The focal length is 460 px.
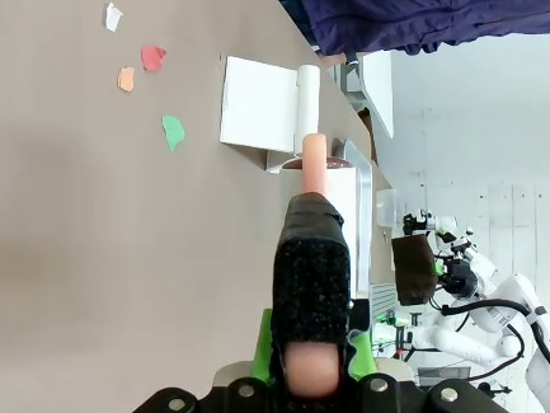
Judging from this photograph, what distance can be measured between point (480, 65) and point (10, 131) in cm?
326.8

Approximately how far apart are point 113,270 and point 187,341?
129 mm

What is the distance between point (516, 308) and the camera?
1.053 m

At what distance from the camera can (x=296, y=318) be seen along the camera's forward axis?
105mm

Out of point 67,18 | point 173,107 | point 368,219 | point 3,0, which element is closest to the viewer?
point 3,0

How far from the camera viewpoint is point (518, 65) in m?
2.795

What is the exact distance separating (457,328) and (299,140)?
183.9 cm

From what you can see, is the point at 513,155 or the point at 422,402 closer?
the point at 422,402

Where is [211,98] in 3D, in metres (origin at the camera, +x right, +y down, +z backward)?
(-0.067, -0.114, -0.473)

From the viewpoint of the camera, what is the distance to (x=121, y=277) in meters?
0.344

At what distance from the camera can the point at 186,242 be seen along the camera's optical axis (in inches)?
16.97

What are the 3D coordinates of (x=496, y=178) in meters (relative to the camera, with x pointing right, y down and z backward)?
(1.818, -0.216, -3.486)

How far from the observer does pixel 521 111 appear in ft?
11.192

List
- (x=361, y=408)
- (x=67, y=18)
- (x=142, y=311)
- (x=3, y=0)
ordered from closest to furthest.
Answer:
(x=361, y=408)
(x=3, y=0)
(x=67, y=18)
(x=142, y=311)

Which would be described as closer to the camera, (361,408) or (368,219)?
(361,408)

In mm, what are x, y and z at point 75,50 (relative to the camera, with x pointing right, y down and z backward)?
(-143, -110, -294)

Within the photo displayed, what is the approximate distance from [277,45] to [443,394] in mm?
622

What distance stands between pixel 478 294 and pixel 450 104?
281.7 centimetres

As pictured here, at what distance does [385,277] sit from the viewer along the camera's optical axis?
8.129 feet

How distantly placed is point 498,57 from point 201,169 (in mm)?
2977

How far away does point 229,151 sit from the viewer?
1.682 feet

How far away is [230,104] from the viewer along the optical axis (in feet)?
1.631

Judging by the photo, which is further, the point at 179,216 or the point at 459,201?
the point at 459,201
